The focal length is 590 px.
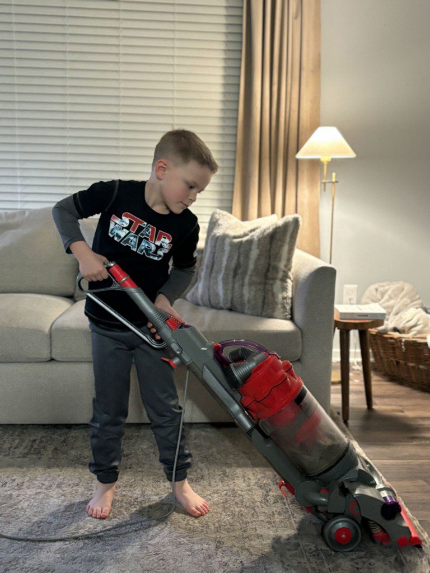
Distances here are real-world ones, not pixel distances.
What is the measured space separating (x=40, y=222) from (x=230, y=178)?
1.14 m

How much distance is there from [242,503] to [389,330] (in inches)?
62.7

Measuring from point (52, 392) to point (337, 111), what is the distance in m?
2.23

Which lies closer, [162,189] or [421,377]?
[162,189]

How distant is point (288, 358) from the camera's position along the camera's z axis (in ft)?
7.69

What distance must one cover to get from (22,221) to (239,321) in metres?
1.31

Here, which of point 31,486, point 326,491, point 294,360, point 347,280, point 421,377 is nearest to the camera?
point 326,491

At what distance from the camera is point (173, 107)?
3.39m

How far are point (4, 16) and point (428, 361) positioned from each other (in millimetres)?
2938

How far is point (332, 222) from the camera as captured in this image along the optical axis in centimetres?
309

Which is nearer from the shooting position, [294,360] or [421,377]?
[294,360]

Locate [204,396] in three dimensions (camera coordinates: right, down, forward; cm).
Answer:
(-4, 44, 237)

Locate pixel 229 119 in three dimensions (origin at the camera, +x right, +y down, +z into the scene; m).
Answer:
(0.08, -0.97, 3.41)

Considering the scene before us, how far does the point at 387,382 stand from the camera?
3.13 meters

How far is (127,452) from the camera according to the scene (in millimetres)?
2184

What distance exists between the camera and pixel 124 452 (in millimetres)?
2184

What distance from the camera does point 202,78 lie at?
3371 mm

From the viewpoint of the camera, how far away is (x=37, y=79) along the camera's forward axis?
3.33 m

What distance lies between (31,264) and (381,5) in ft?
7.85

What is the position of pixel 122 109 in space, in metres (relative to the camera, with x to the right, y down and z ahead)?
(-0.53, -1.02, 3.38)

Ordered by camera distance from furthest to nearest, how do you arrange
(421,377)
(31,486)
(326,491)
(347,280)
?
(347,280), (421,377), (31,486), (326,491)

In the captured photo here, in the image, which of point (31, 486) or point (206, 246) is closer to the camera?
point (31, 486)

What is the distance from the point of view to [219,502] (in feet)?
6.08
